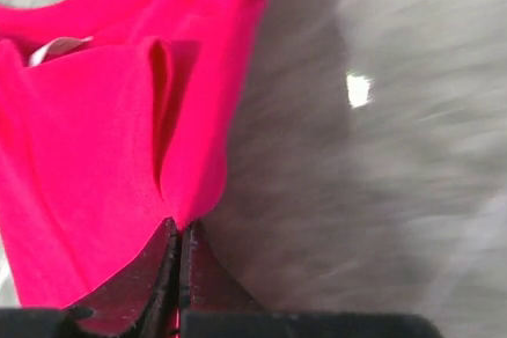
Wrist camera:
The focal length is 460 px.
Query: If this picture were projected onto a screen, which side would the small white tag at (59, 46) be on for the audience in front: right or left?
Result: left
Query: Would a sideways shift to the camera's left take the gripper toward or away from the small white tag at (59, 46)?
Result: toward
